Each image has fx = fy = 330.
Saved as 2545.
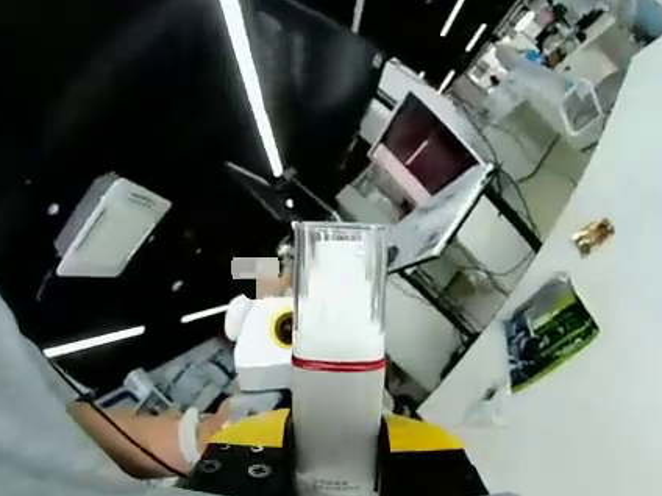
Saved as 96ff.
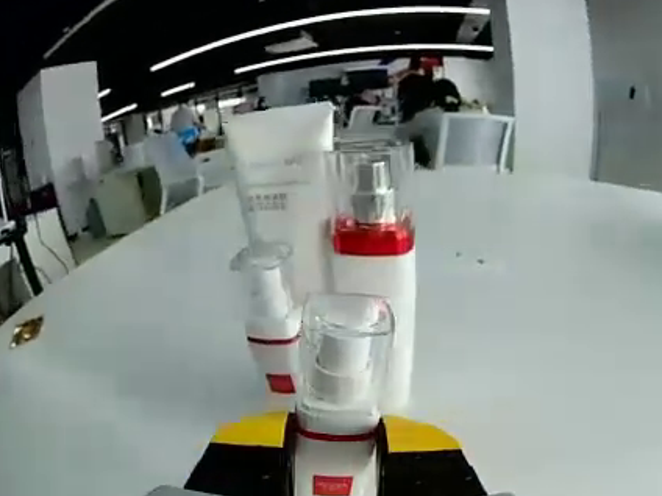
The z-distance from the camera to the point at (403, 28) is 184.8 in.
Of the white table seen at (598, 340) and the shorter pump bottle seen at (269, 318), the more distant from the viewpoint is the white table.
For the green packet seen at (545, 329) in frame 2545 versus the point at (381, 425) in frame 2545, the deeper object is the green packet seen at (545, 329) in frame 2545.
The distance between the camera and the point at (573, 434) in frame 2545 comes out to 7.0 in.
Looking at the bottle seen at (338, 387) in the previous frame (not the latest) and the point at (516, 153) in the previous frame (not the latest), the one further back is the point at (516, 153) in the previous frame (not the latest).
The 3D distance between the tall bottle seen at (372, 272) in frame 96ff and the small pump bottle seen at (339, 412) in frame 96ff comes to 2.6 in.
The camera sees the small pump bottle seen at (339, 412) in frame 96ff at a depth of 3.5 in.
